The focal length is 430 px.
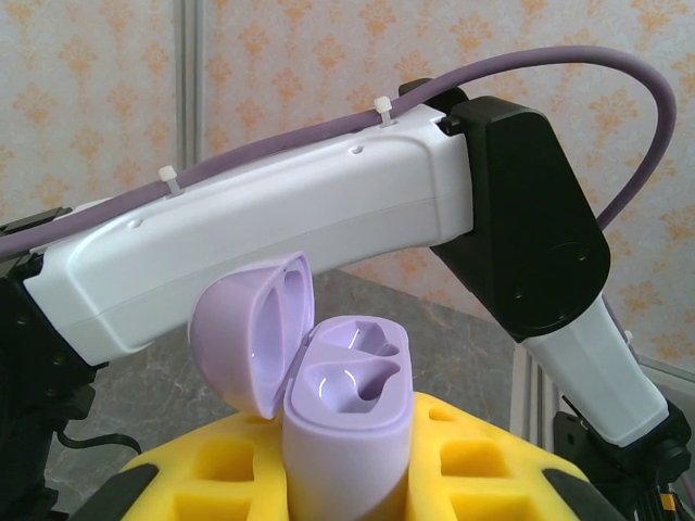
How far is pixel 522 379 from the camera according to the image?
592 mm

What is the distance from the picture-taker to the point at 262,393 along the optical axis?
64 millimetres

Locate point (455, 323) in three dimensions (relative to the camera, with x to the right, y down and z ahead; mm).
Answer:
(179, 99, 674)

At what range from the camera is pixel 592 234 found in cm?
19.2

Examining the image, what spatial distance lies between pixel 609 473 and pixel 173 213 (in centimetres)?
44.6

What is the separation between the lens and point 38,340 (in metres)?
0.16

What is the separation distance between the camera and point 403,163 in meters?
0.17

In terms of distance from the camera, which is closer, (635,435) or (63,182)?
(635,435)

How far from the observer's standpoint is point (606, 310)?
0.833ft

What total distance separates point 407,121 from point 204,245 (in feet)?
0.34

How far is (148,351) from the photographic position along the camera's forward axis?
20.21 inches

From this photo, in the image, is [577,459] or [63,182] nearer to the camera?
[577,459]

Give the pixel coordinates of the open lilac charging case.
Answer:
[350, 413]

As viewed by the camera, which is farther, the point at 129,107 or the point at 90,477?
the point at 129,107

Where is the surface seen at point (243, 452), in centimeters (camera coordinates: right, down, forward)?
(-1.6, 3.2, 7.1)

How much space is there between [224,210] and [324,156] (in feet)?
0.15

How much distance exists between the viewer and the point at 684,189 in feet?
1.87

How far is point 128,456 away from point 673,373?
736 mm
